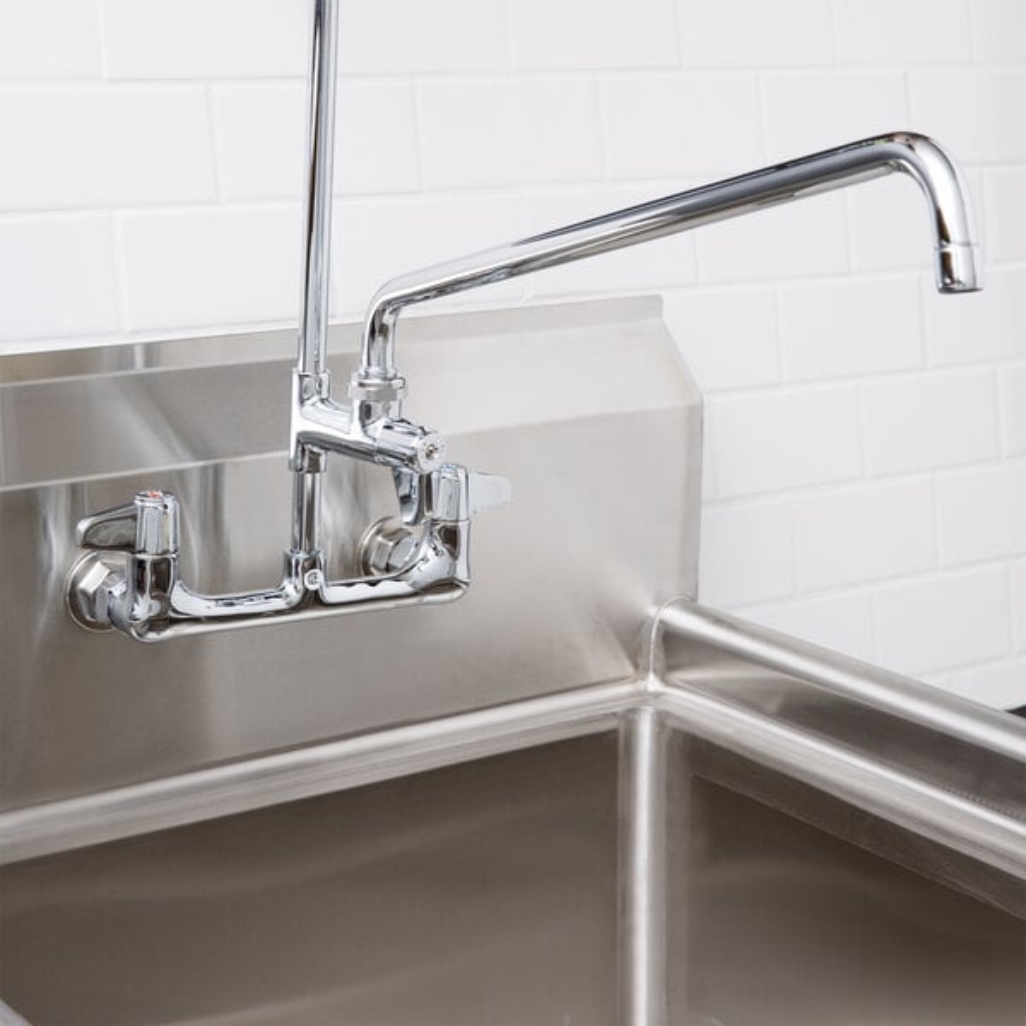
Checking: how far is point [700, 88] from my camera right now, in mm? About 1864mm from the camera.
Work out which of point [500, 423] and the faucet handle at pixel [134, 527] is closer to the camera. It looks like the faucet handle at pixel [134, 527] is nearer.
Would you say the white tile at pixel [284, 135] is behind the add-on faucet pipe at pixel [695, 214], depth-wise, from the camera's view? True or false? true
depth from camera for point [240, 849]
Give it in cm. 159.6cm or so.
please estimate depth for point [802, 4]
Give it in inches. Depth: 75.4in.
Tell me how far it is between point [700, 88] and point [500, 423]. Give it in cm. Best guess: 34.7cm.
